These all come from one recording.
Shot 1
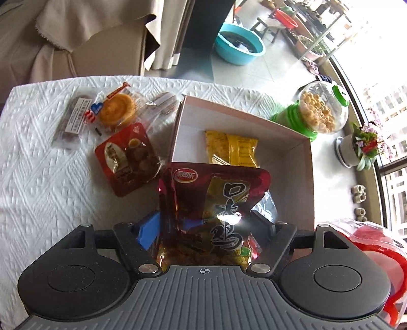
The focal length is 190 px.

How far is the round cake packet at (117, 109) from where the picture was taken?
22.8 centimetres

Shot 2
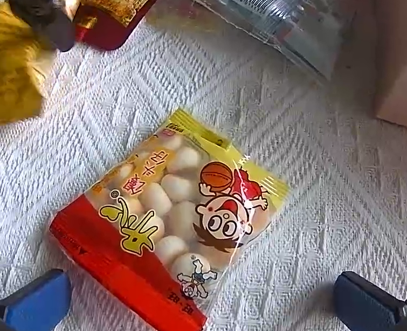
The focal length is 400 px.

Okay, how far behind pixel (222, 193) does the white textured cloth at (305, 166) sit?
2.5 centimetres

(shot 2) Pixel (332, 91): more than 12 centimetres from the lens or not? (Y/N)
Y

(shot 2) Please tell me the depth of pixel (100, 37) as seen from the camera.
20.5 centimetres

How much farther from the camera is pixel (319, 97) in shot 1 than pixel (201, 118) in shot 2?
4.6 centimetres

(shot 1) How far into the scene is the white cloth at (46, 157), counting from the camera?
19.8 centimetres

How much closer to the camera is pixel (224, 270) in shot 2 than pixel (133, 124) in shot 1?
9.6 centimetres

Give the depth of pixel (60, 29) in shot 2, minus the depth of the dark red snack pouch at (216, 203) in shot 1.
3.1 centimetres

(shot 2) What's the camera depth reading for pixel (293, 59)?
19.3 centimetres

